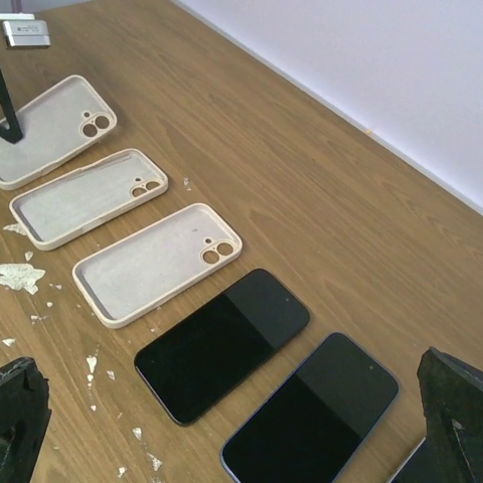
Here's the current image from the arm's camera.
**Question:** Depth-wise, the beige phone case at (131, 277) or the grey-edged phone at (301, 438): which comes first?
**Answer:** That's the grey-edged phone.

**Question:** Guess the length of the beige phone case at (131, 277). Answer in inches.
**Answer:** Probably 6.0 in.

